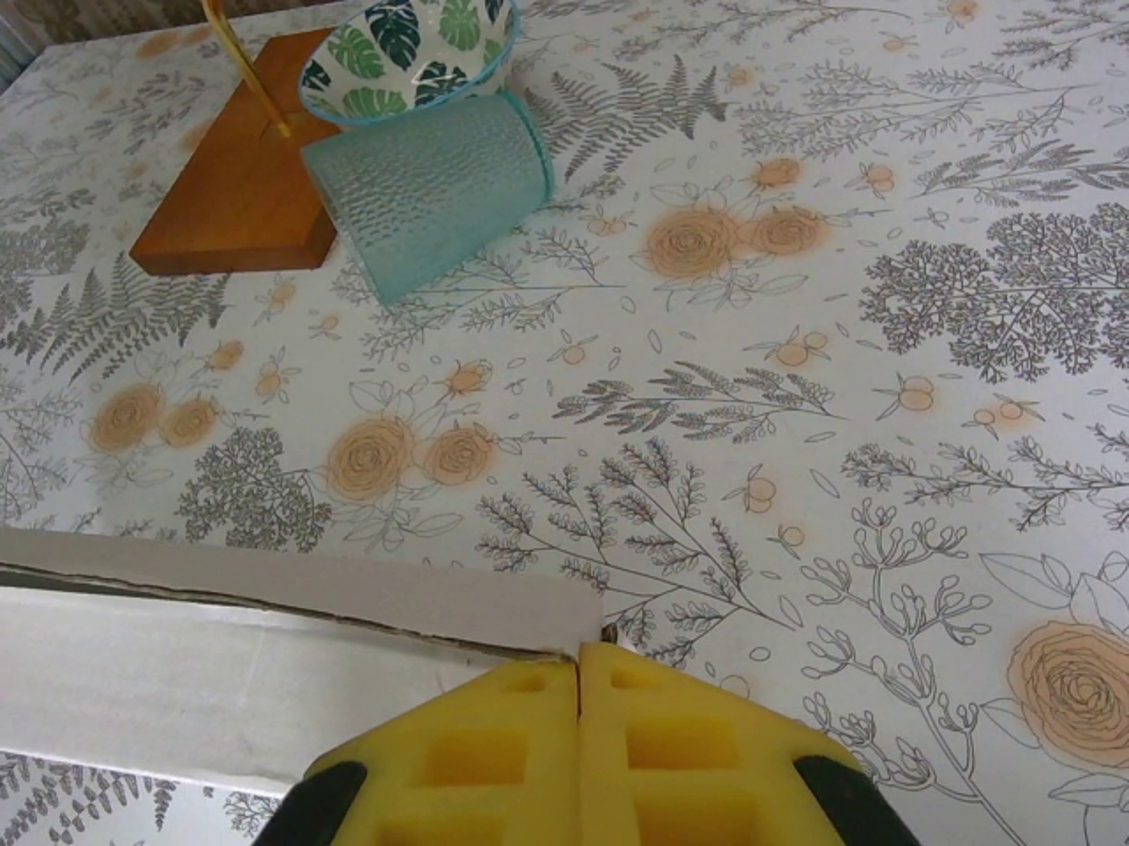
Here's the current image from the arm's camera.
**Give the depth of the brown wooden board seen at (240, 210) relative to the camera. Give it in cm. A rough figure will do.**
38 cm

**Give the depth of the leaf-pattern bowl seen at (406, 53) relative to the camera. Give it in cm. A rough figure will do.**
41 cm

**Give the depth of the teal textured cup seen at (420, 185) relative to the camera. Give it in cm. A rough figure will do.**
29 cm

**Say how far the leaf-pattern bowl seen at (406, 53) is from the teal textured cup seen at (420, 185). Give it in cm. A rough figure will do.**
17 cm

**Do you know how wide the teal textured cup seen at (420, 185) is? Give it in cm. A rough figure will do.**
6 cm

